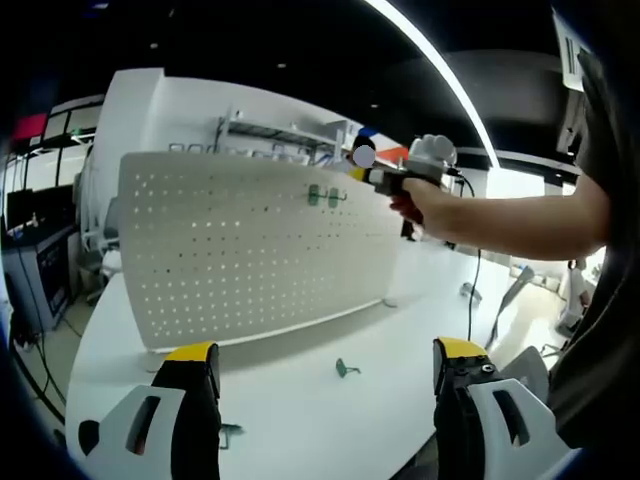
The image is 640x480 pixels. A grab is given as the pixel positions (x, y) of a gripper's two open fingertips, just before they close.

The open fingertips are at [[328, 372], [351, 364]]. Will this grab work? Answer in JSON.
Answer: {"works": true}

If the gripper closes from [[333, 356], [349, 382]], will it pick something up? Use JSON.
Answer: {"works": true}

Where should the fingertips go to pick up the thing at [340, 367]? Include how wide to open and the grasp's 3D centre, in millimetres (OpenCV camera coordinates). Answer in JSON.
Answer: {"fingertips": [[326, 366], [355, 369]], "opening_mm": 60, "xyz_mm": [35, 244, 366]}

